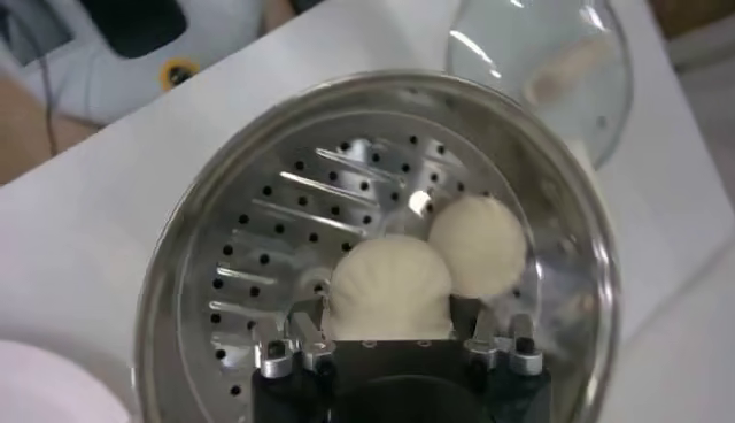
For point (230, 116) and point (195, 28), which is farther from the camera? Point (195, 28).
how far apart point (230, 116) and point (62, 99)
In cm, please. About 65.7cm.
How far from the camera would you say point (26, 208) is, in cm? About 34.2cm.
